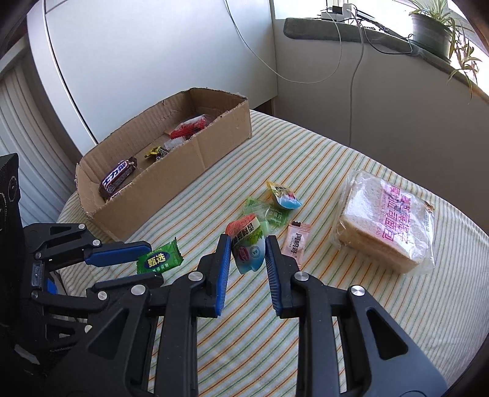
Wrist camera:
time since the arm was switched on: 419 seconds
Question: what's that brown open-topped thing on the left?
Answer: it's a cardboard box with some wrapped items inside.

Question: What would the yellow-blue jelly cup at 282,195 measure tip to tip?
Answer: 3.7 cm

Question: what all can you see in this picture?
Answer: there's a cardboard box with a few wrapped items in it, some small colourful packets, a bagged loaf-like item, a striped cloth, a potted plant, some cables and a black gripper.

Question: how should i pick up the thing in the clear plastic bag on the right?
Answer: grip it gently from the sides so you don't squash it or tear the bag.

Question: What distance separates the yellow-blue jelly cup at 282,195 from the camera?
Answer: 18.0 cm

Question: Between the pink sachet at 296,241 and the yellow-blue jelly cup at 282,195, how far is it?
Answer: 4.6 cm

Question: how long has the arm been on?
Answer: 419 seconds

